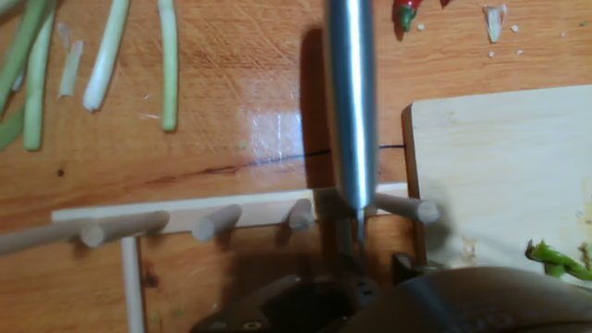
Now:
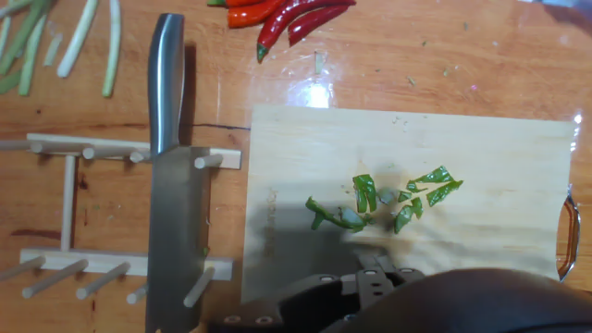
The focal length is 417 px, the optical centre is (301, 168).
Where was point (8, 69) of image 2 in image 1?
[3, 111]
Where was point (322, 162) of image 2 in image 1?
[538, 179]
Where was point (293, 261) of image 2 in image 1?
out of view
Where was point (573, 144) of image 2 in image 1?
out of view
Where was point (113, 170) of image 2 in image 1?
[194, 248]
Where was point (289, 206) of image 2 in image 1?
[497, 261]
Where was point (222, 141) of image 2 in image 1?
hidden
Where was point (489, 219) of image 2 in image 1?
out of view
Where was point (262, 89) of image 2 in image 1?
[410, 79]
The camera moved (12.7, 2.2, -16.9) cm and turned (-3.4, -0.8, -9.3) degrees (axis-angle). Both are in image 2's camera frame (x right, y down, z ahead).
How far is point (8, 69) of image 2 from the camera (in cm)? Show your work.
In image 1: (3, 111)
Lens distortion: small
Without the rotation = (3, 111) rotated by (3.4, 0.8, 9.3) degrees = (23, 39)
Disparity in y = 39 - 69 = -30 px
Pixels from centre = 39 - 168 = -129 px
Depth = (focal length * move down - pixels from centre * move ahead) / disparity = (417 * 2.2 - (-129) * (-16.9)) / (-30) = (917.4 - 2180.1) / (-30) = -1262.7 / (-30) = 42.1 cm
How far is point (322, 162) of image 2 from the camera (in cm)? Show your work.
In image 1: (538, 179)
Lens distortion: small
Without the rotation = (538, 179) rotated by (3.4, 0.8, 9.3) degrees = (542, 193)
Disparity in x = 542 - 322 = 220 px
Pixels from centre = 542 - 301 = 241 px
Depth = (focal length * move right - pixels from centre * move ahead) / disparity = (417 * 12.7 - 241 * (-16.9)) / 220 = (5295.9 - (-4072.9)) / 220 = 9368.8 / 220 = 42.6 cm
